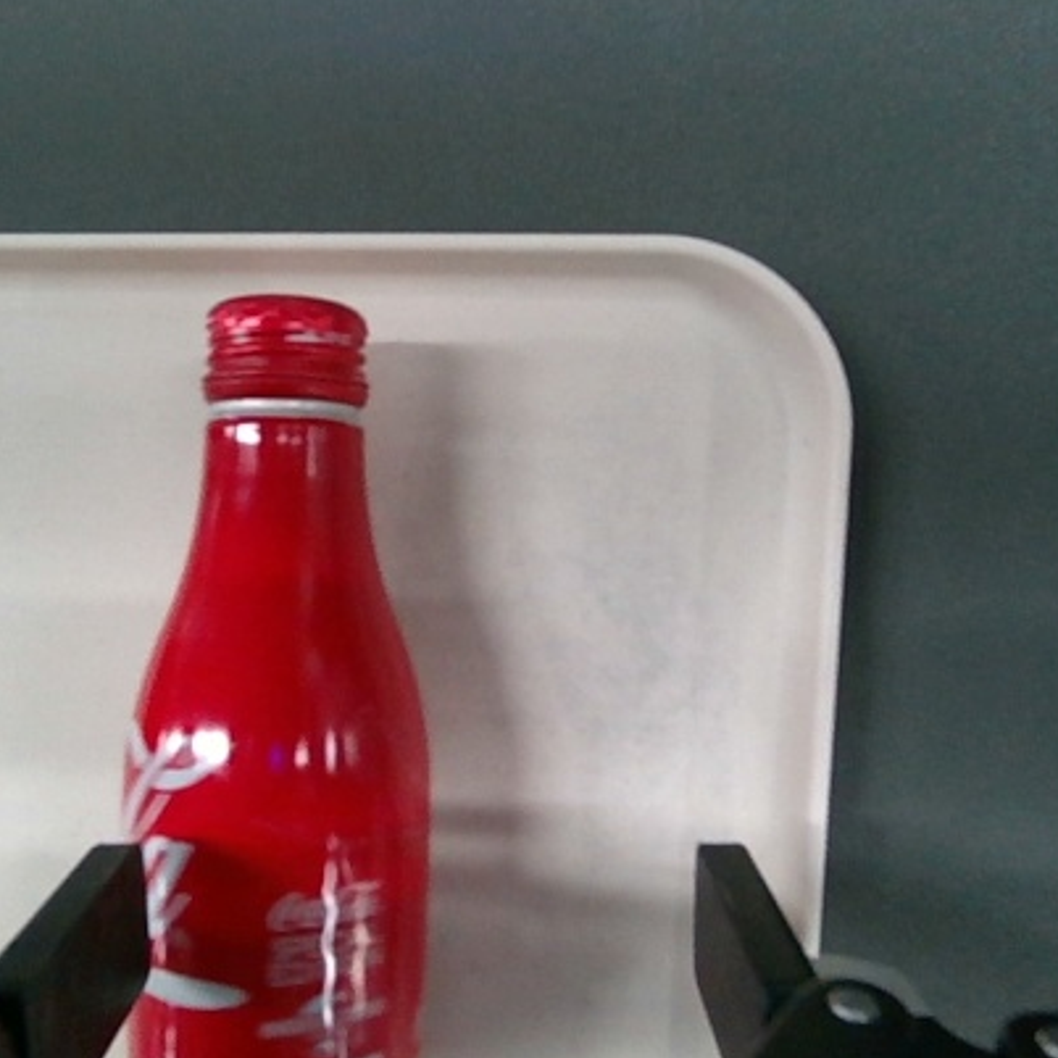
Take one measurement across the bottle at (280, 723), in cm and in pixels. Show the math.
True span ≈ 4.7 cm
Edge pixels: (138, 723), (422, 723)
Apparent span = 422 − 138 = 284 px
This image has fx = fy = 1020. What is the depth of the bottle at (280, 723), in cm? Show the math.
Depth = focal length × true span ÷ apparent span = 1020 × 4.7 ÷ 284 = 16.9 cm
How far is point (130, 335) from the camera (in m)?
0.223
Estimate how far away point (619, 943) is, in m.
0.198
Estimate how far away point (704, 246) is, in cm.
19.3
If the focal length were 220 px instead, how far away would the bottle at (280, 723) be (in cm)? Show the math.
Depth = focal length × true span ÷ apparent span = 220 × 4.7 ÷ 284 = 3.6 cm
